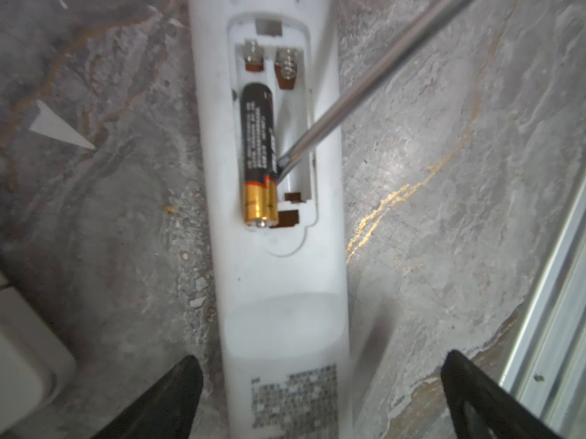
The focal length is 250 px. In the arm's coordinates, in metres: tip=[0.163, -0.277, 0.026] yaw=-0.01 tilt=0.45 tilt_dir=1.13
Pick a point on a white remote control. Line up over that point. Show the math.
White remote control: pixel (281, 289)
Where the gripper would land: (318, 369)
Offset right in the image ~ -0.014 m
Offset up in the image ~ 0.031 m
Image right, in the arm's axes = (cos(yaw), sin(yaw)) = (cos(-0.01), sin(-0.01)) = (1.000, -0.010)
Image up, in the arm's axes = (-sin(yaw), cos(yaw)) = (0.010, 1.000)
Move = offset right * image right + offset up * image up = -0.014 * (1.000, -0.010) + 0.031 * (0.010, 1.000) = (-0.014, 0.031) m
New position = tip + move = (0.163, -0.277) + (-0.014, 0.031) = (0.149, -0.246) m
Distance to move = sqrt((-0.014)**2 + 0.031**2) = 0.034 m
Lined up already (within 0.02 m)? 0.034 >= 0.02, so no
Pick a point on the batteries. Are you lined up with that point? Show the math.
Batteries: pixel (258, 152)
Where the gripper would land: (318, 369)
Offset right in the image ~ -0.021 m
Offset up in the image ~ 0.073 m
Image right, in the arm's axes = (cos(yaw), sin(yaw)) = (cos(-0.01), sin(-0.01)) = (1.000, -0.010)
Image up, in the arm's axes = (-sin(yaw), cos(yaw)) = (0.010, 1.000)
Move = offset right * image right + offset up * image up = -0.021 * (1.000, -0.010) + 0.073 * (0.010, 1.000) = (-0.020, 0.073) m
New position = tip + move = (0.163, -0.277) + (-0.020, 0.073) = (0.143, -0.204) m
Distance to move = sqrt((-0.020)**2 + 0.073**2) = 0.076 m
Lined up (within 0.02 m)? 0.076 >= 0.02, so no
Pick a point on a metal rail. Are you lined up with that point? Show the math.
Metal rail: pixel (585, 227)
Where the gripper would land: (318, 369)
Offset right in the image ~ 0.163 m
Offset up in the image ~ 0.047 m
Image right, in the arm's axes = (cos(yaw), sin(yaw)) = (cos(-0.01), sin(-0.01)) = (1.000, -0.010)
Image up, in the arm's axes = (-sin(yaw), cos(yaw)) = (0.010, 1.000)
Move = offset right * image right + offset up * image up = 0.163 * (1.000, -0.010) + 0.047 * (0.010, 1.000) = (0.163, 0.045) m
New position = tip + move = (0.163, -0.277) + (0.163, 0.045) = (0.326, -0.232) m
Distance to move = sqrt(0.163**2 + 0.045**2) = 0.169 m
Lined up (within 0.02 m)? 0.169 >= 0.02, so no
